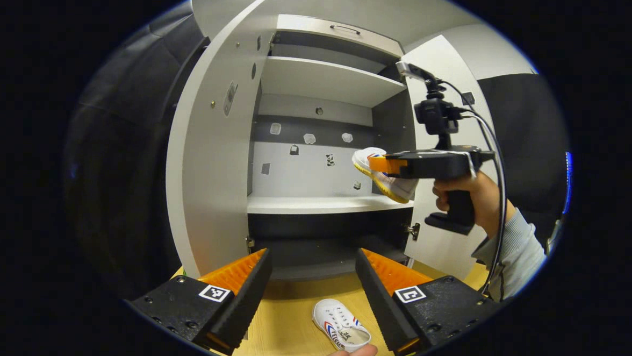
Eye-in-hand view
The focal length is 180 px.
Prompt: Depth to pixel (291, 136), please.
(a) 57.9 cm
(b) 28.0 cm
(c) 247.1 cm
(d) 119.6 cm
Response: a

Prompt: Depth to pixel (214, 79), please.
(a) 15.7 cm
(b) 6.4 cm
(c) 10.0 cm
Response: c

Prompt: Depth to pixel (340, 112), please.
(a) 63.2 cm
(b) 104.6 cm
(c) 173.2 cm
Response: a

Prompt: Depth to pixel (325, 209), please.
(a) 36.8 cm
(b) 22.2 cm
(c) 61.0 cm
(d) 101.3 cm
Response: a

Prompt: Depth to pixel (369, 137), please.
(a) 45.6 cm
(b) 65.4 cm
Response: b

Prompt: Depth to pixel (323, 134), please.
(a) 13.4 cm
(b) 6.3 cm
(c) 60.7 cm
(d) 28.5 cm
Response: c

